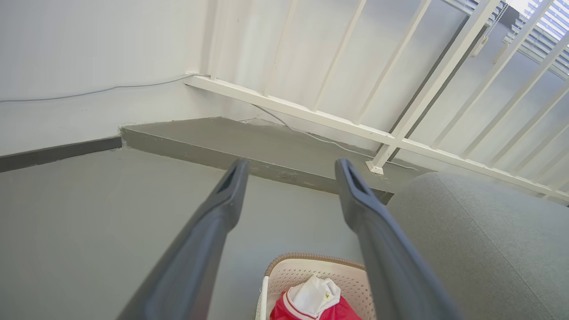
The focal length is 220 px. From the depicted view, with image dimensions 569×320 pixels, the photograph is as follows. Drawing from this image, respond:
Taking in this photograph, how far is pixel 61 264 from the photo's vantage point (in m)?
0.412

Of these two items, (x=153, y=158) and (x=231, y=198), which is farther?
(x=153, y=158)

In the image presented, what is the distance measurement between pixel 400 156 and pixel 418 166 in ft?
0.422

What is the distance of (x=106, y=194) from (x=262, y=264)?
0.456 m

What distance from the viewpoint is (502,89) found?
844 mm

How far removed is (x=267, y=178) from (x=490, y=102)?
0.988m

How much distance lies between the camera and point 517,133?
0.922m

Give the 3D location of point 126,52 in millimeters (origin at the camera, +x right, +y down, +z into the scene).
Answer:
(-414, -265, 560)

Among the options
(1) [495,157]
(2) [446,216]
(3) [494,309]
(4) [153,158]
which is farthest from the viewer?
(1) [495,157]

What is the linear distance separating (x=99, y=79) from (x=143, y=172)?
28.3cm

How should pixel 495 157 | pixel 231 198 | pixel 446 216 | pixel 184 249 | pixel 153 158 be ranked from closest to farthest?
pixel 184 249 < pixel 231 198 < pixel 446 216 < pixel 153 158 < pixel 495 157

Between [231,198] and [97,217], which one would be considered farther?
[97,217]

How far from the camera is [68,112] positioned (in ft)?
1.787

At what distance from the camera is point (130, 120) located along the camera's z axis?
68.1cm

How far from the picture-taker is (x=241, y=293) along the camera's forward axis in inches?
19.28

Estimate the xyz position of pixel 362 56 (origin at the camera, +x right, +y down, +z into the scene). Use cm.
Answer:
(33.4, -40.3, 89.7)

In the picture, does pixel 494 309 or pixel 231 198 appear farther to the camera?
pixel 494 309

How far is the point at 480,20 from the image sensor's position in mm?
664

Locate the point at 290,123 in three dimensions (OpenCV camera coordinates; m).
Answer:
(0.038, -0.141, 1.045)

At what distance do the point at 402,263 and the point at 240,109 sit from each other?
3.198 feet

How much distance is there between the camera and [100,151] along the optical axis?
665mm

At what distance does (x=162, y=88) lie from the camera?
0.689 meters

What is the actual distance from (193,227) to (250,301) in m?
0.518
